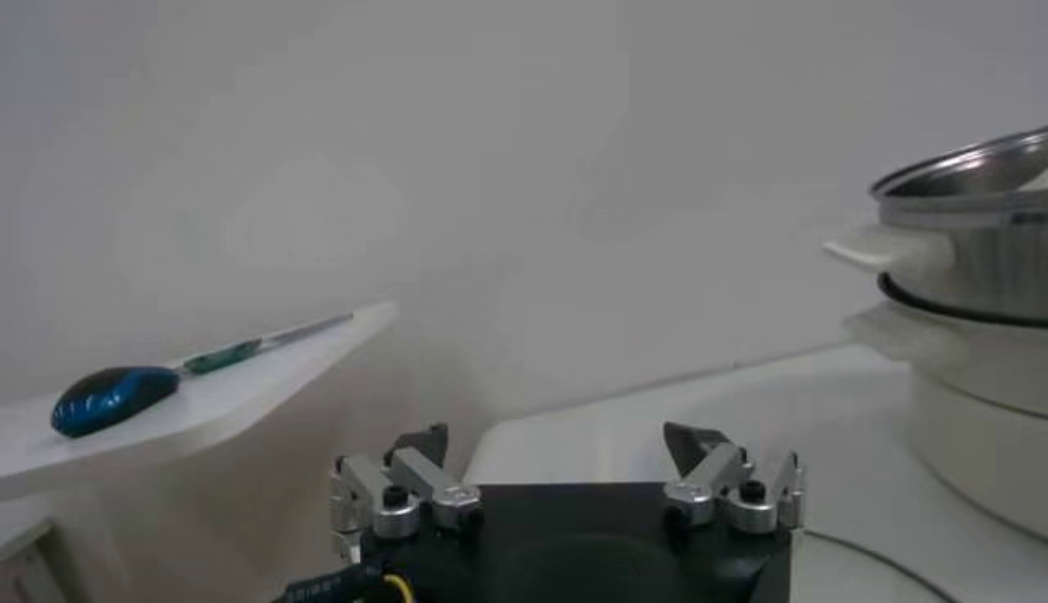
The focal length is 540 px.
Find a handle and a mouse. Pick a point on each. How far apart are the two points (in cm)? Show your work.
Handle: pixel (878, 248), depth ≈ 33.1 cm
Mouse: pixel (121, 390), depth ≈ 39.0 cm
Difference across the image ≈ 52.5 cm
Depth difference = 39.0 − 33.1 = 5.9 cm
Straight-line distance = √(difference across the image² + depth difference²) = √(52.5² + 5.9²) = 52.8 cm
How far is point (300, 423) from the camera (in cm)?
74.3
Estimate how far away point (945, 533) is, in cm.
34.1
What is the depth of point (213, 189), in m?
0.660
